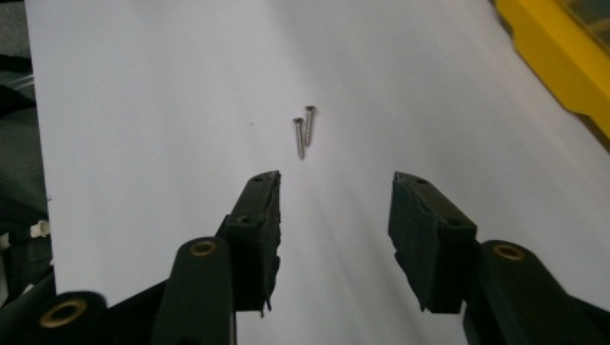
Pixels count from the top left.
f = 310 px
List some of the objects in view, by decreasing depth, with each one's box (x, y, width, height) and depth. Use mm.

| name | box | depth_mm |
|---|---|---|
| silver metal screw | [305, 106, 12, 41] | 189 |
| silver metal screw | [293, 118, 11, 42] | 186 |
| yellow plastic case | [495, 0, 115, 138] | 156 |

